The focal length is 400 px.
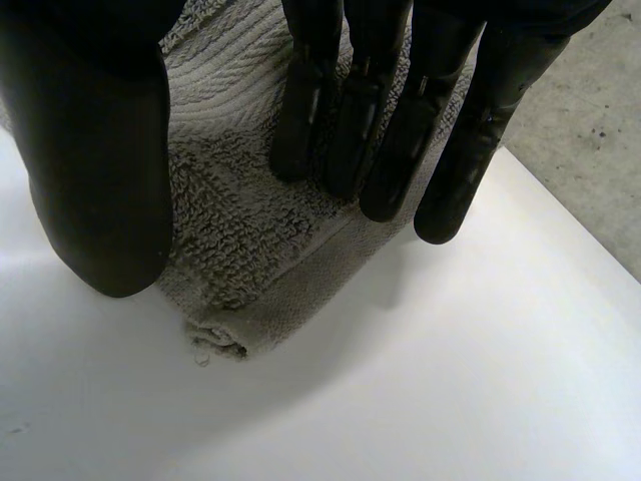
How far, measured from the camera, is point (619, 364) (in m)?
0.285

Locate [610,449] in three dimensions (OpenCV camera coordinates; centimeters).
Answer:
(16.6, 12.0, 22.1)

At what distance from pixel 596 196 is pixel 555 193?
0.041 meters

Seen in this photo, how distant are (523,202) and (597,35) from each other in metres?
0.205

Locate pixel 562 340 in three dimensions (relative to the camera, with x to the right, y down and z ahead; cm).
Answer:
(16.8, 7.1, 26.8)

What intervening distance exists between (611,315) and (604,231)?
0.147 m

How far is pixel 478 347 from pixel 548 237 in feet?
0.674

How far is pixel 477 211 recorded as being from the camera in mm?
330

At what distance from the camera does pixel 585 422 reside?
226mm

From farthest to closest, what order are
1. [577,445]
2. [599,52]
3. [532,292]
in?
[599,52]
[532,292]
[577,445]

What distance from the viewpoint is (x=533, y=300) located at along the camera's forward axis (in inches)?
11.13

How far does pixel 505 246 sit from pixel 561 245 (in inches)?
4.16

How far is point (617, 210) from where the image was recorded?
426 millimetres

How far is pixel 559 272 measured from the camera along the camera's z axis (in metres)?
0.334

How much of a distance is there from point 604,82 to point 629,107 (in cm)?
3.7

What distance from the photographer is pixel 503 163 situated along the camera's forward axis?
443 millimetres

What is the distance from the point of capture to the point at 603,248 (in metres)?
0.427

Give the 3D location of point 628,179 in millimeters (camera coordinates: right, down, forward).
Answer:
(333, -61, 417)

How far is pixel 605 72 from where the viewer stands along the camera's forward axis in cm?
41.9

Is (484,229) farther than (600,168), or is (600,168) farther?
(600,168)

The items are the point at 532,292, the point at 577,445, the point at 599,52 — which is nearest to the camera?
the point at 577,445

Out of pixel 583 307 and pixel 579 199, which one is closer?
pixel 583 307

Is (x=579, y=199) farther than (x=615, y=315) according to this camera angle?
Yes
